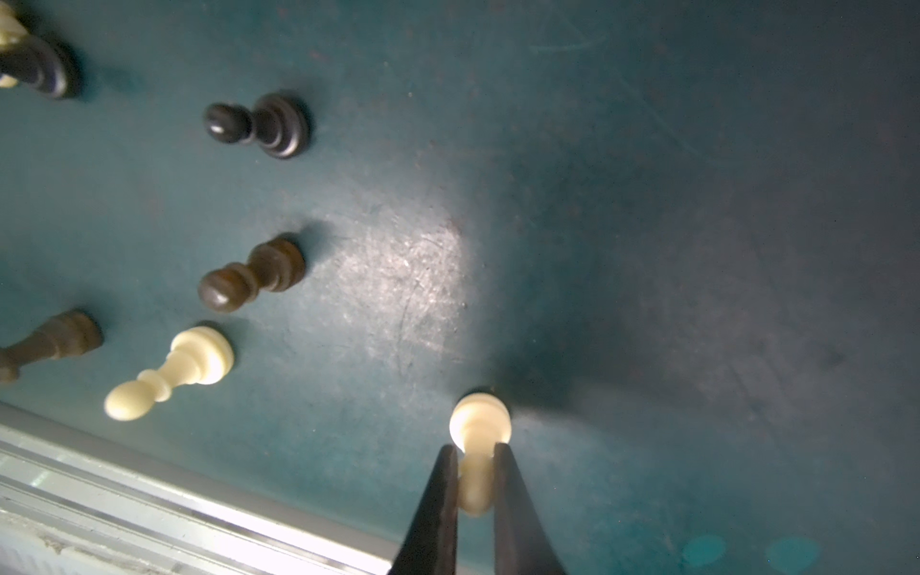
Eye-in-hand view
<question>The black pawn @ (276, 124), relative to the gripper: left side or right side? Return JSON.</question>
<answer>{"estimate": "left"}</answer>
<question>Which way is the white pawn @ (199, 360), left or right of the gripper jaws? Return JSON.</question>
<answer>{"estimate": "left"}</answer>
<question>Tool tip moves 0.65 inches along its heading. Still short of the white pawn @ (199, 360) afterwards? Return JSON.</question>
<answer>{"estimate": true}</answer>
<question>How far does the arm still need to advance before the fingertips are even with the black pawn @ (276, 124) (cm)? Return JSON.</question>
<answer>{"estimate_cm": 3.1}</answer>
